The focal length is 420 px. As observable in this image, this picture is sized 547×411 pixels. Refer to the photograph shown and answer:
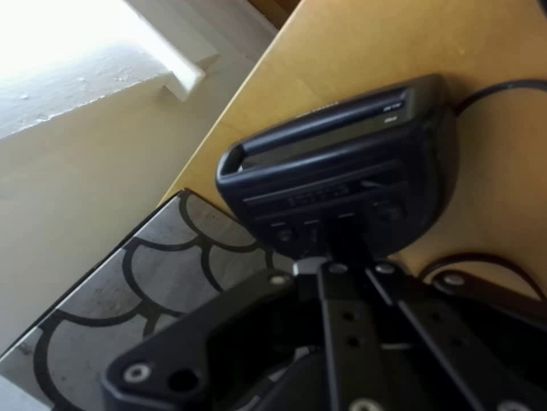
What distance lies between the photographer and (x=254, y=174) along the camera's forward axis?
0.529ft

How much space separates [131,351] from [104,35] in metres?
0.461

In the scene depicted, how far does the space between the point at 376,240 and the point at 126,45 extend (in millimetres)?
431

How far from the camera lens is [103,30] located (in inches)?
18.23

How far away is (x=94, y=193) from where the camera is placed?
411 mm

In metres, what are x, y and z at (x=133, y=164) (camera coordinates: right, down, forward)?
(-0.158, -0.046, 0.466)

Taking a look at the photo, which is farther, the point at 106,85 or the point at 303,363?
the point at 106,85

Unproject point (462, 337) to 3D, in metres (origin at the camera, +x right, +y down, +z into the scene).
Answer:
(0.041, 0.028, 0.092)

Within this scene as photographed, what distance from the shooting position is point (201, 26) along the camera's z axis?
2.391 feet

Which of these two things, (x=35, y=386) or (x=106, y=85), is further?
(x=106, y=85)

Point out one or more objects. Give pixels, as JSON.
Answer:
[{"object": "dark cable", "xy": [534, 85]}]

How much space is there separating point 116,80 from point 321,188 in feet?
1.195

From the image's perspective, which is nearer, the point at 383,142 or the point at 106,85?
the point at 383,142

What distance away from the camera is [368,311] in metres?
0.101

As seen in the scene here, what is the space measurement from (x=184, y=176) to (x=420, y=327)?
0.175 metres

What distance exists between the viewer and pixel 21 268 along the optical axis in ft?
1.085

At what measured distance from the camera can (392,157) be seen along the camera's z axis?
0.463ft

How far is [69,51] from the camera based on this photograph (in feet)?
1.346
